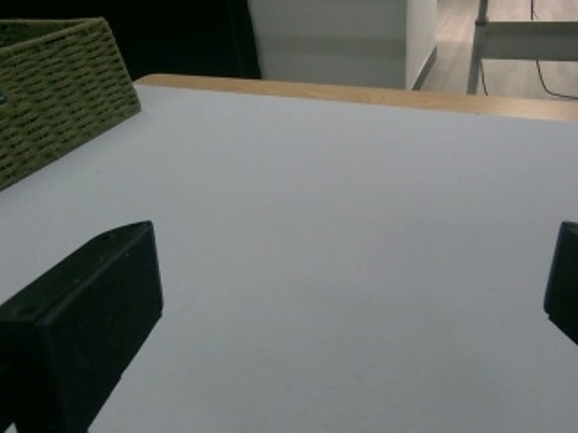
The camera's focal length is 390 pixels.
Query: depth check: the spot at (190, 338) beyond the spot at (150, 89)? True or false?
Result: false
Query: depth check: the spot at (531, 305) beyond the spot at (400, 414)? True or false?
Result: true
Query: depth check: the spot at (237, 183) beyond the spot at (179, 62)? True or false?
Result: false
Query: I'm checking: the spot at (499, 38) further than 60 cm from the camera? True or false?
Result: true
